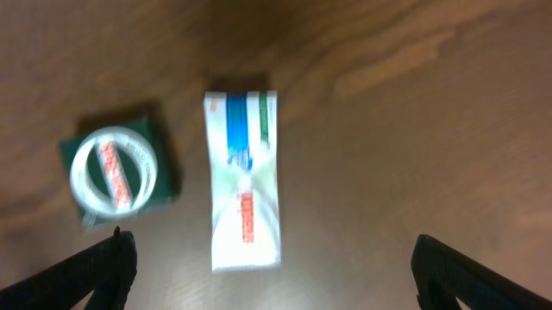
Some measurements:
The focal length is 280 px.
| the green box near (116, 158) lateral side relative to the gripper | Left. |
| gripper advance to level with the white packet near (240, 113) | 11.4 centimeters. |
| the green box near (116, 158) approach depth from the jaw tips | 9.7 centimeters. |
